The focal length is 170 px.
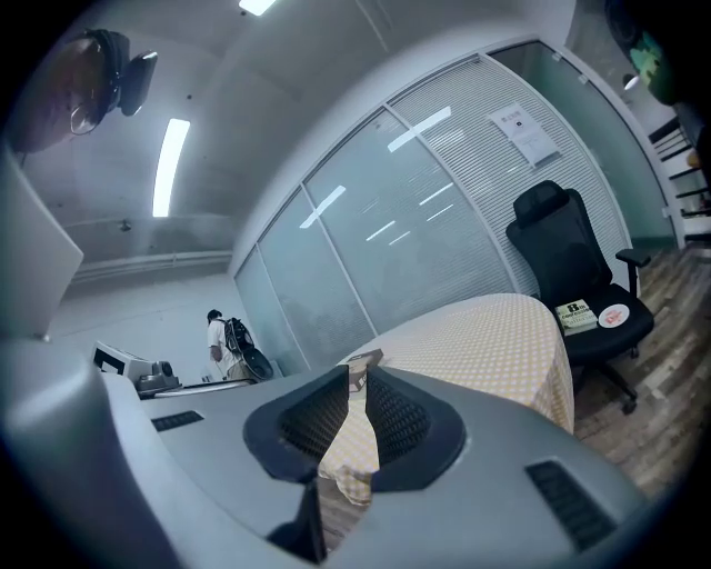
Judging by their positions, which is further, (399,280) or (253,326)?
(253,326)

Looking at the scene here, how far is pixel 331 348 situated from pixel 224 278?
241.4 centimetres

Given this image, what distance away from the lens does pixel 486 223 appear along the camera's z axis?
866 mm

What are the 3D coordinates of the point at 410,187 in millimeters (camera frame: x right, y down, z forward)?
(375, -682, 1065)

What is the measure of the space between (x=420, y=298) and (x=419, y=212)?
0.599 meters

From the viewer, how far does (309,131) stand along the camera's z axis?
137.8 cm

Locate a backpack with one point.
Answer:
(228, 340)

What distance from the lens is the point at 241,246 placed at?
226.6cm

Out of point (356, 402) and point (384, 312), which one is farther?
point (384, 312)

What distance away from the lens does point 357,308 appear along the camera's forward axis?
1.418 metres

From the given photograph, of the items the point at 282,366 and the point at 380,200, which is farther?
the point at 282,366

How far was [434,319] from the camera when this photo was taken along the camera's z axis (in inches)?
32.99

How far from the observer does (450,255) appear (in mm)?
1016

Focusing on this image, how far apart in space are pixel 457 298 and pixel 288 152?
2.218m

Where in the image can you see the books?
(363,363)

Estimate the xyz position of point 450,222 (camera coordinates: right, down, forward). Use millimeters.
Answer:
(607, -398, 982)

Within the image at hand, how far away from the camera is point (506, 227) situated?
2.654 ft

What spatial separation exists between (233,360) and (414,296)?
210.0cm

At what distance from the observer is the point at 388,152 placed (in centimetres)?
108.6
